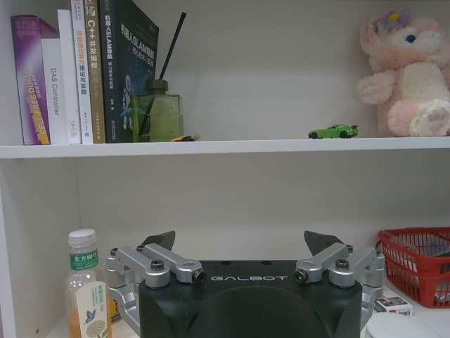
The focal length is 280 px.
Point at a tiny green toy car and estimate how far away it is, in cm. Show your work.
Position in the image: (339, 130)
Edge pixels: (310, 132), (358, 130)
Apparent span = √((358 − 310)² + (132 − 130)²) = 48 px
Real span ≈ 7.8 cm
Distance from the camera = focal length × real span / apparent span = 280 × 7.8 / 48 = 45.5 cm
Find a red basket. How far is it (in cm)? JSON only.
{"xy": [419, 244], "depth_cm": 70.4}
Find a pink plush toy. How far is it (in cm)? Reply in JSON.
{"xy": [406, 48], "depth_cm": 55.2}
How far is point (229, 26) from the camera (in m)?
0.628
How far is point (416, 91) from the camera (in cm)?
53.7
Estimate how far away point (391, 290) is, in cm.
62.8
